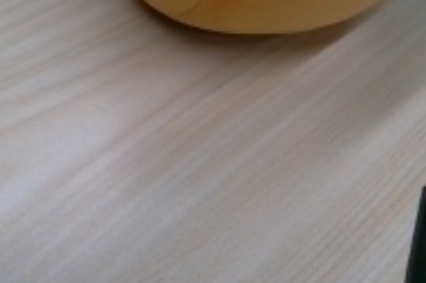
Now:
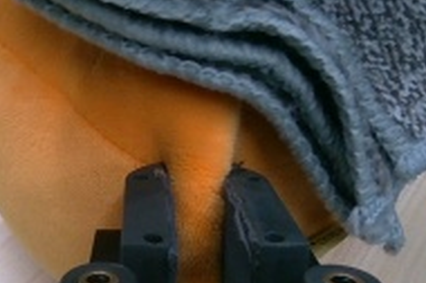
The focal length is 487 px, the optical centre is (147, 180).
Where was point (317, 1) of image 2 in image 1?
moved
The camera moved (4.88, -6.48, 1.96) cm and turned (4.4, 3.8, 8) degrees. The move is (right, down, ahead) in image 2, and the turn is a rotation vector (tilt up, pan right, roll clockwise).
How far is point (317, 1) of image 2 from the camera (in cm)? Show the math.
In image 1: it moved, so can't triangulate
Estimated depth ≈ 10.3 cm
